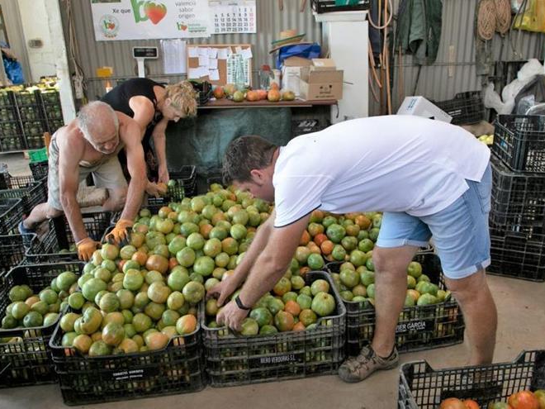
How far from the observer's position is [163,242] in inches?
124

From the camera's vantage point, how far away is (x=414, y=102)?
6.69 metres

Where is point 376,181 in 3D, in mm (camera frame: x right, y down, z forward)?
(454, -100, 2065)

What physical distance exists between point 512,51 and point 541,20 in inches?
22.2

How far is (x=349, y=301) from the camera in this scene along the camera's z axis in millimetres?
2837

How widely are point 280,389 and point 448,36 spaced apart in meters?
6.45

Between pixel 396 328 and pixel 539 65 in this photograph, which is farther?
pixel 539 65

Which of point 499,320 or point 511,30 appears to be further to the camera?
point 511,30

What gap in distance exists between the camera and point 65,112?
683 cm

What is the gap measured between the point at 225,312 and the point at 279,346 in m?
0.41

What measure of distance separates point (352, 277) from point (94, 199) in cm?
244

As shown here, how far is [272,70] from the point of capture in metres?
6.79

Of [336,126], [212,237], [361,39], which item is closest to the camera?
[336,126]

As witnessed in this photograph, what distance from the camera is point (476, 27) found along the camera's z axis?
721 cm

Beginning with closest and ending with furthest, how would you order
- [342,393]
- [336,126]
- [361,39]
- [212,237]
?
[336,126], [342,393], [212,237], [361,39]

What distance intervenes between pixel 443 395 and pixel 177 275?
156cm

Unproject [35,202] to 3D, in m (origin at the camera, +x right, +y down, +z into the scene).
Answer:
(-2.29, -0.02, 4.63)

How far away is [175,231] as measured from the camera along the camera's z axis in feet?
10.8

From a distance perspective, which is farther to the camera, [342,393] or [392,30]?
[392,30]

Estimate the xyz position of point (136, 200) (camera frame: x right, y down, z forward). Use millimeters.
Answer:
(-1016, -31, 3591)

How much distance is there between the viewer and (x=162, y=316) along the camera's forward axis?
2713 millimetres

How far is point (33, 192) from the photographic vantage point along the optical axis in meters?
4.63

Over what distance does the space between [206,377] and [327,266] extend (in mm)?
1039
